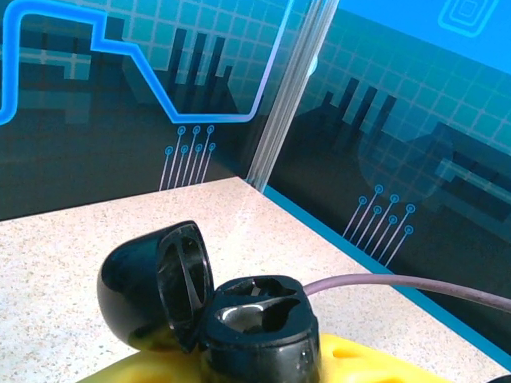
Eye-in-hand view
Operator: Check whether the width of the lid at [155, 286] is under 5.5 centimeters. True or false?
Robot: True
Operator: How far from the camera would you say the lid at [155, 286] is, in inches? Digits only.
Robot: 2.7
